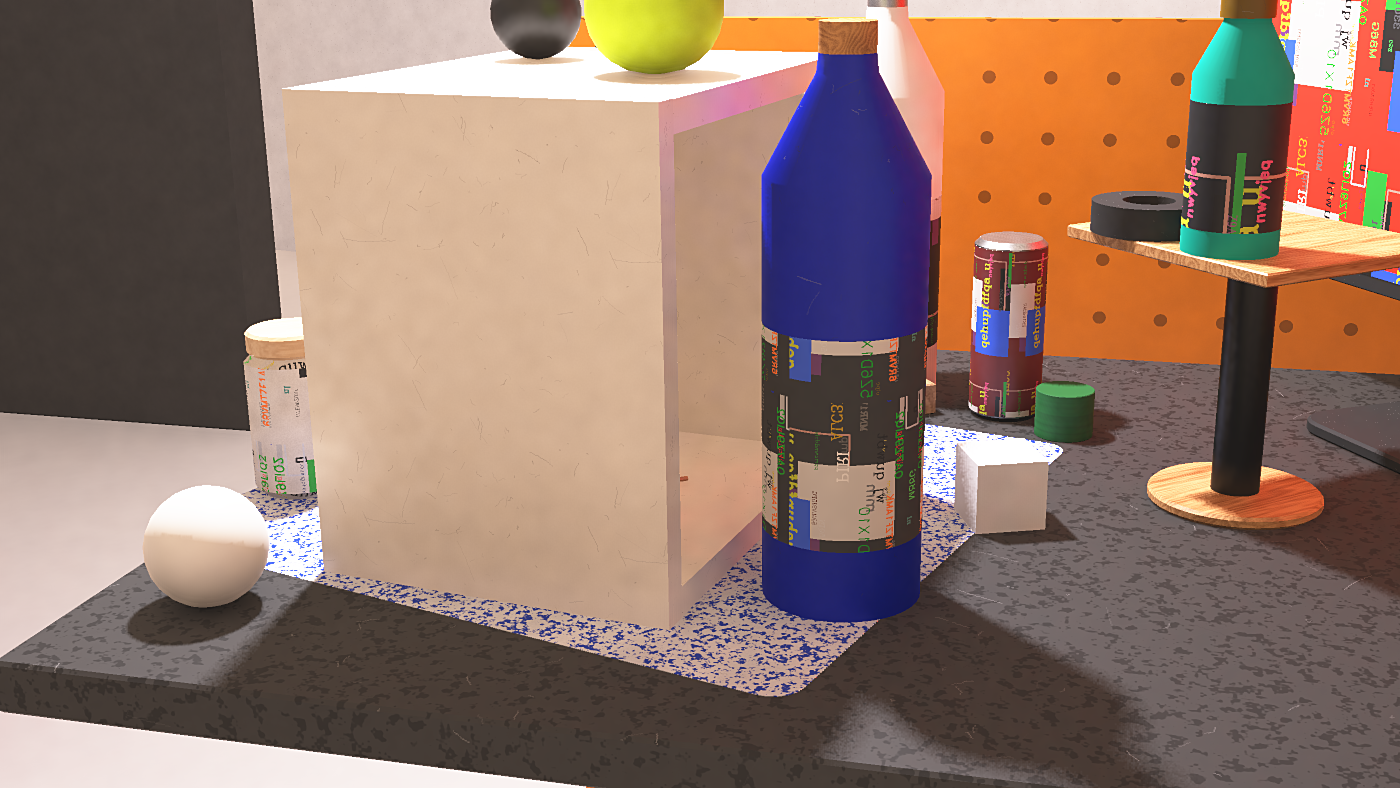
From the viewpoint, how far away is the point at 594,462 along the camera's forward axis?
2.751ft

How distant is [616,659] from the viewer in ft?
2.681

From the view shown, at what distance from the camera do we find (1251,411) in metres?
0.990

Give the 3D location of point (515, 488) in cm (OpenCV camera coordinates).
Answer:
(-9.9, 5.1, 86.3)

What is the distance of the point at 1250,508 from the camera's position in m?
0.987

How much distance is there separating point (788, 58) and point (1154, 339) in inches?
27.27

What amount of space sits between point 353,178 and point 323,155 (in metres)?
0.021

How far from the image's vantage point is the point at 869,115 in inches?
31.36

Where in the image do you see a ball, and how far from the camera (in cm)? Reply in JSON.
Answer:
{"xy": [206, 546], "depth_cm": 85.1}

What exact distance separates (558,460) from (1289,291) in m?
0.915

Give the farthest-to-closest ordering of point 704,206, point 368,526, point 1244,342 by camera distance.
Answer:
point 704,206 → point 1244,342 → point 368,526

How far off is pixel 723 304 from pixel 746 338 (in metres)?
0.028

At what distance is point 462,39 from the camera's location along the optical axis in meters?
4.419

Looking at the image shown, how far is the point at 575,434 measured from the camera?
83.8cm

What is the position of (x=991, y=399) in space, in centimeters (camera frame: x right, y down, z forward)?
(21.5, 0.4, 117.9)

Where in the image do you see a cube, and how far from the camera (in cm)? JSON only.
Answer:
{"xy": [1001, 486], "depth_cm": 96.6}

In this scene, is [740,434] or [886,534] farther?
[740,434]

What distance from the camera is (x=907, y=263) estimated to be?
2.655 ft

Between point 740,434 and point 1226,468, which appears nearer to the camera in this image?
point 1226,468
